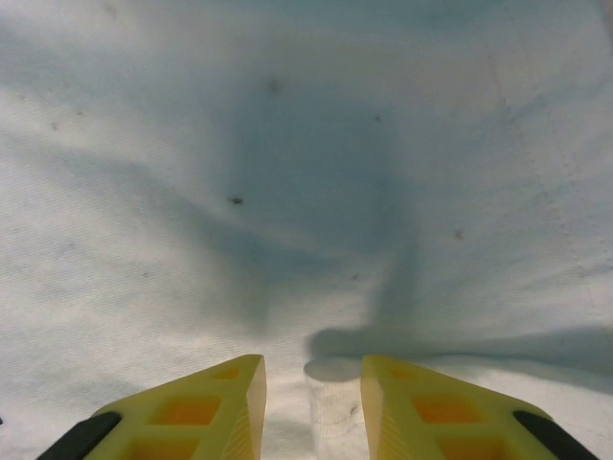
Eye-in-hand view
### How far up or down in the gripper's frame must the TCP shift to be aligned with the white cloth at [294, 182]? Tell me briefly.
It's 4 centimetres up.

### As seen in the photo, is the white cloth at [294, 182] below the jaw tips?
No.

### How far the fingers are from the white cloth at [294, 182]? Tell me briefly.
Estimated at 5 centimetres.

